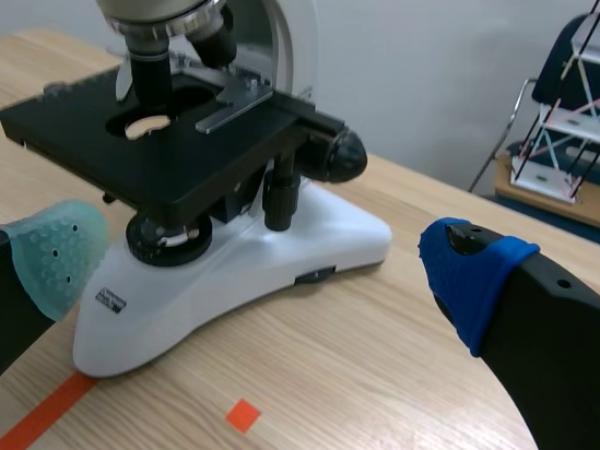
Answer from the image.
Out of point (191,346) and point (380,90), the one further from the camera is point (380,90).
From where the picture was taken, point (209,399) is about 0.319 m away.
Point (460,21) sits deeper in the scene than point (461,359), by 0.821 m.
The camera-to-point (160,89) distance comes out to 0.251 m.
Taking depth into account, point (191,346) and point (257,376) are 0.060 m apart.
